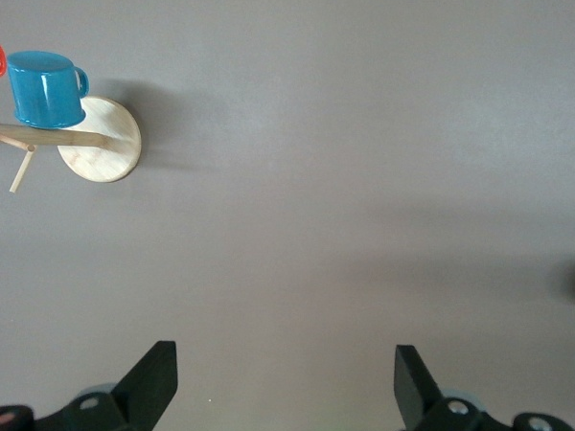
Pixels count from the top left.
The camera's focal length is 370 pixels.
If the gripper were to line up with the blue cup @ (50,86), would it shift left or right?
left

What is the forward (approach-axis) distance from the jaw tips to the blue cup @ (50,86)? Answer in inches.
10.9 inches

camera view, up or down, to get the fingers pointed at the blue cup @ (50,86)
up

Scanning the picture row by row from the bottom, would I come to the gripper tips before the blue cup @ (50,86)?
yes

